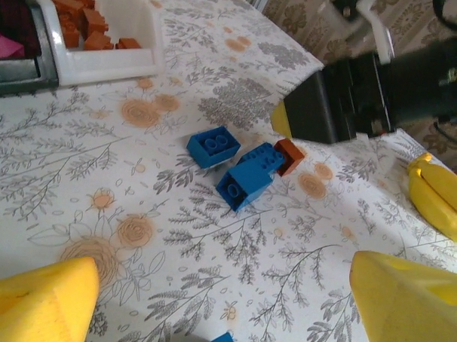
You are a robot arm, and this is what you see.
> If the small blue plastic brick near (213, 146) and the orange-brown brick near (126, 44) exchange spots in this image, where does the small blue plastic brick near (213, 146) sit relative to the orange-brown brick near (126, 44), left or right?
left
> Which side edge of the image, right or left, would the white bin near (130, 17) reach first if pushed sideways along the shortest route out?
left
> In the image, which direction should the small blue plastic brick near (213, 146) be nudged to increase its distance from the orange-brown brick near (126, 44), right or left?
right
